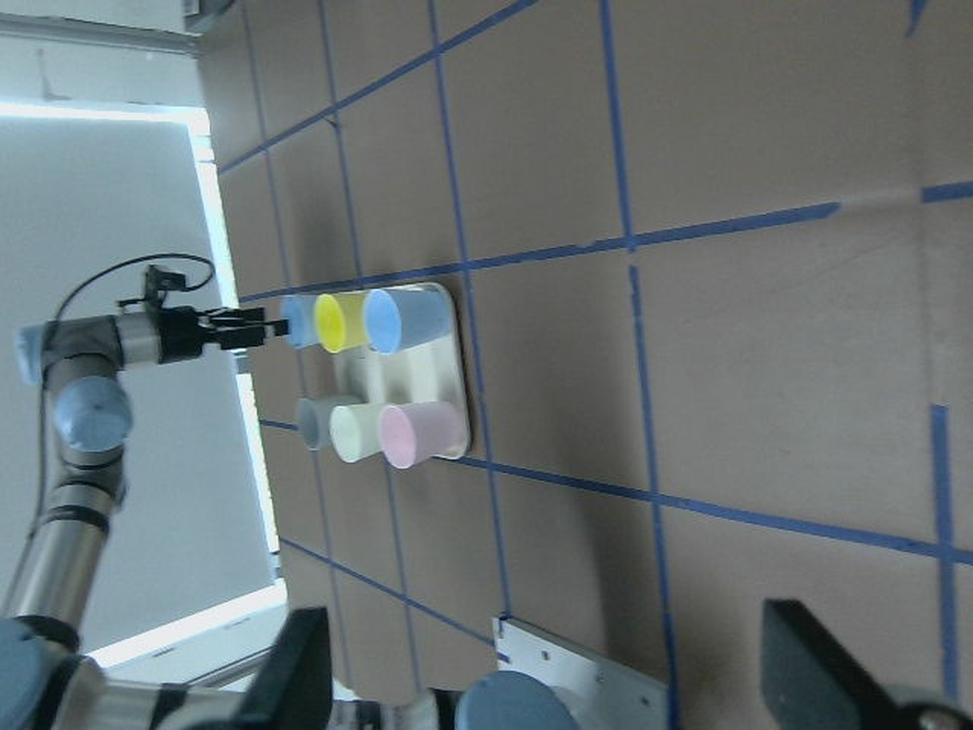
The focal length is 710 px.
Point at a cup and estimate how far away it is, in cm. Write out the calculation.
Pixel: (417, 432)
Edge pixels: (379, 438), (465, 430)
Span in the image = sqrt((465 - 379)**2 + (438 - 430)**2) = 86 px
Physical span ~ 10.6 cm
Depth = focal length * physical span / span in the image = 710 * 10.6 / 86 = 87.5 cm
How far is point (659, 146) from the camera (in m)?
0.596
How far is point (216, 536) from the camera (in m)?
2.485
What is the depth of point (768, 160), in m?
0.526
